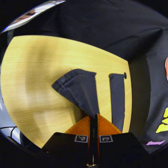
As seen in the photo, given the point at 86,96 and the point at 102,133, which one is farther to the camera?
the point at 86,96

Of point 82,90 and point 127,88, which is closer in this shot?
point 82,90

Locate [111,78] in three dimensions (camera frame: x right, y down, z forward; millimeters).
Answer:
(134, -32, 353)

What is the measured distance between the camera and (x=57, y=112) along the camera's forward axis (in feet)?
0.58

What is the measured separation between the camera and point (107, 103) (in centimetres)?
32.5

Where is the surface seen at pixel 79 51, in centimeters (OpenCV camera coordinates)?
(-1.8, -13.1, 24.4)

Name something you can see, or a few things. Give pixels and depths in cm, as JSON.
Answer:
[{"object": "black cloth wall", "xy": [151, 98], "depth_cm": 43.8}, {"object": "light wooden table", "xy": [35, 69], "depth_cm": 15.2}]

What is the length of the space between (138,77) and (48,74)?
0.70 m

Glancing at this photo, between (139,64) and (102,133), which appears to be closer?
(102,133)

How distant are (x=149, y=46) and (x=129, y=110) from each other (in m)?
0.72

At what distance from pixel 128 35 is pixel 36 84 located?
74.1cm

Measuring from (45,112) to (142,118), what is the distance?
816 mm

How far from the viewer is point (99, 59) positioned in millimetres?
313

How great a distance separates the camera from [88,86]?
0.25m

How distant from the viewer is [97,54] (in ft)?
1.00

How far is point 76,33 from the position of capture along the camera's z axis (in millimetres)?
655

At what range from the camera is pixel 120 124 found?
1.358 ft

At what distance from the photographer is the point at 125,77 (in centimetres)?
51.8
